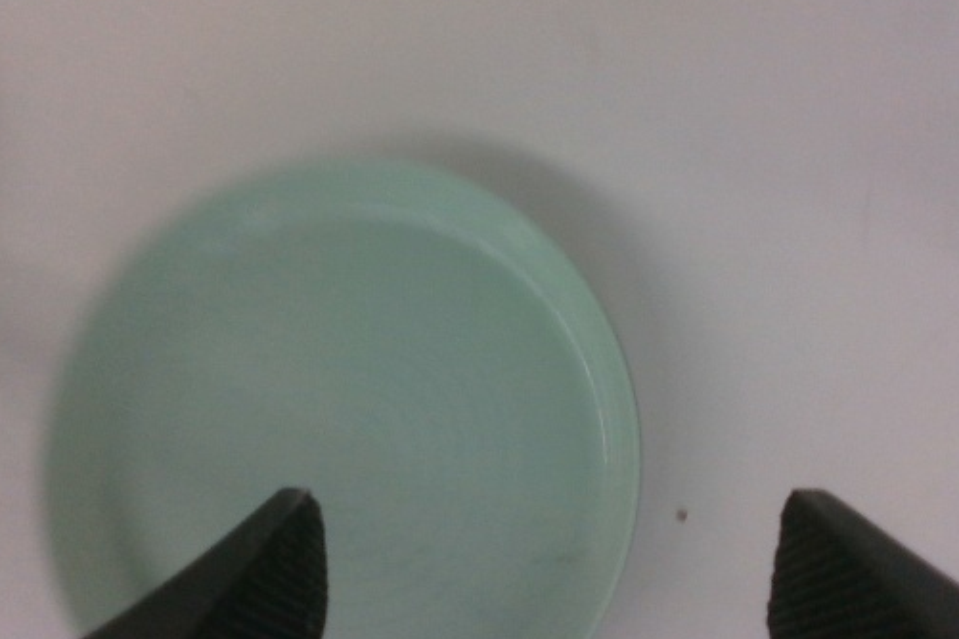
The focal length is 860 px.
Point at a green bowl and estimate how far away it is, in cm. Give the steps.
Position in the image: (341, 416)
Opposite edges: (54, 411), (636, 411)
Size in the image = 636 − 54 = 582 px
Physical size ≈ 19.3 cm
Distance from the camera = focal length × physical size ÷ size in the image = 860 × 19.3 ÷ 582 = 28.5 cm
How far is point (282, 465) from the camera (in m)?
0.291
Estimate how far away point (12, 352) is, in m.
0.327
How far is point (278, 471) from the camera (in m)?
0.291
